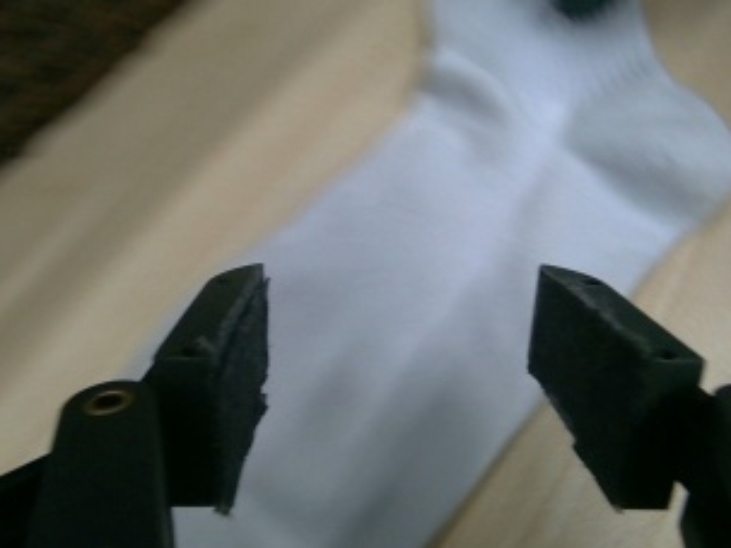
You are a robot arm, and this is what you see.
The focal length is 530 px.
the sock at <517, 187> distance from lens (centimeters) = 15.3
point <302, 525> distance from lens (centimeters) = 12.1
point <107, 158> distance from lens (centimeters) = 16.0
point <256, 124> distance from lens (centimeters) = 16.4
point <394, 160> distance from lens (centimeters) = 15.8
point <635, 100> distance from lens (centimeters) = 16.3
